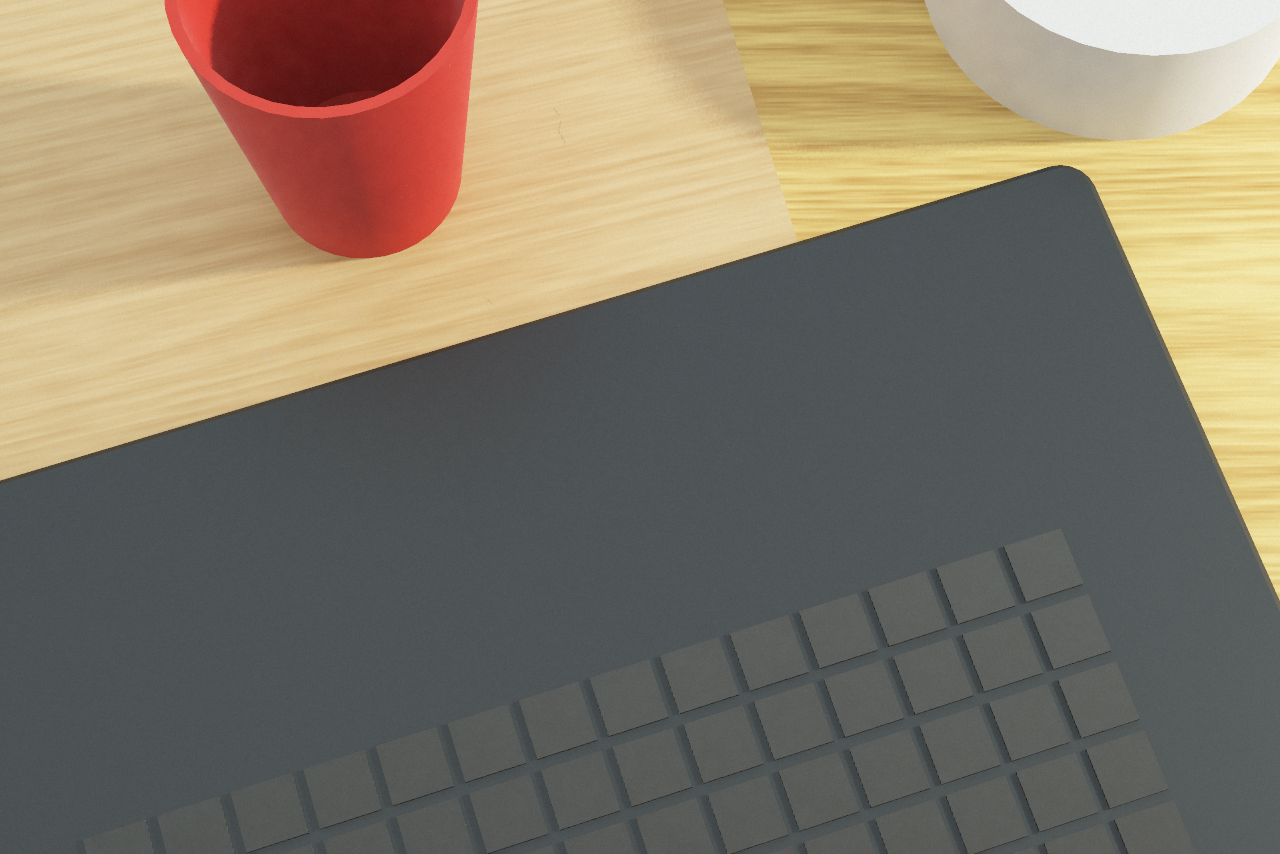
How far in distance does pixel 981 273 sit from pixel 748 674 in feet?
0.43

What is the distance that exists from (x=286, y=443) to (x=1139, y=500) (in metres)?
0.23

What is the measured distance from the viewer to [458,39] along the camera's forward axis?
573mm

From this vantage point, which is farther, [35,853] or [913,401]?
[913,401]

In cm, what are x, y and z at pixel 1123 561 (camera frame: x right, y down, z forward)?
(12.7, 3.5, 62.0)

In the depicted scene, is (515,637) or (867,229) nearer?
(515,637)

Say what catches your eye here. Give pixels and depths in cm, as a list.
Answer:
- cup (355, 151): 58.8 cm

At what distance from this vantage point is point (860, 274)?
2.131 ft

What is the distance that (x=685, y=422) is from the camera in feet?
2.08

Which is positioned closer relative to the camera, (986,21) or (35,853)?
(35,853)

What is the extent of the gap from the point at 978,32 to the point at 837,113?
1.84 inches

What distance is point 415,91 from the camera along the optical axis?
0.57m

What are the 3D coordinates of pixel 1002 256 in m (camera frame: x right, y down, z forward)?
(0.100, -0.047, 0.652)

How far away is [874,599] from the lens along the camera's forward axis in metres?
0.61

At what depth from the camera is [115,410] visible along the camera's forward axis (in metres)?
0.65

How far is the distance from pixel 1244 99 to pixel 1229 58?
4.1 cm

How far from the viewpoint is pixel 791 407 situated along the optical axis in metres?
0.64

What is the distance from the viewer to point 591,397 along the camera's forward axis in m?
0.64
